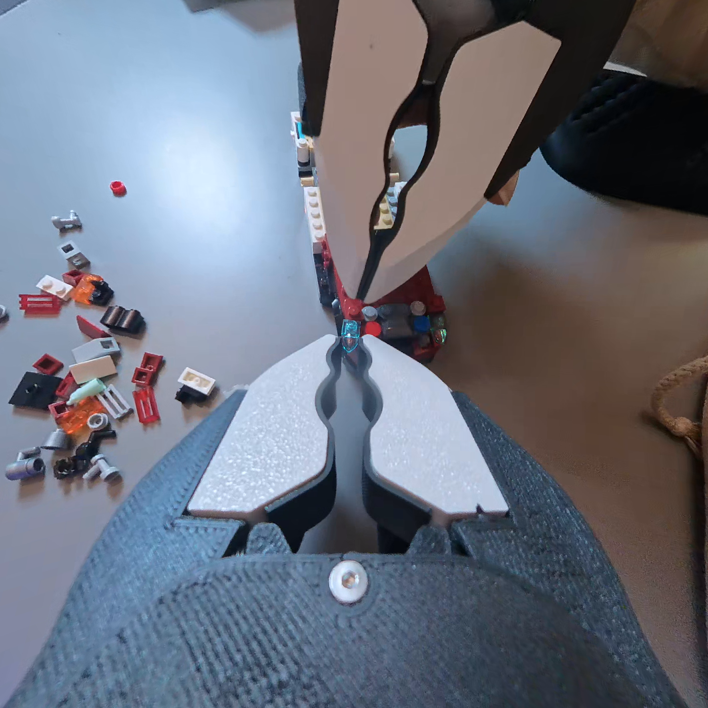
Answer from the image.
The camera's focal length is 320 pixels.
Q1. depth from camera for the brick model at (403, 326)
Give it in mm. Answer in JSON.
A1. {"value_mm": 160}

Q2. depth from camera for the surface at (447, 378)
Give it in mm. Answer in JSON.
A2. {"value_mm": 177}

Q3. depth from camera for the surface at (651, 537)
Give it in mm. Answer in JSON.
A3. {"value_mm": 155}

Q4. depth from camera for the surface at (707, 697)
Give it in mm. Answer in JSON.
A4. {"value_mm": 132}

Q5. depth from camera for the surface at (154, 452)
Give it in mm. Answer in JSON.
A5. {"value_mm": 147}

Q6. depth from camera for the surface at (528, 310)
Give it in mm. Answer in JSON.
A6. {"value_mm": 198}

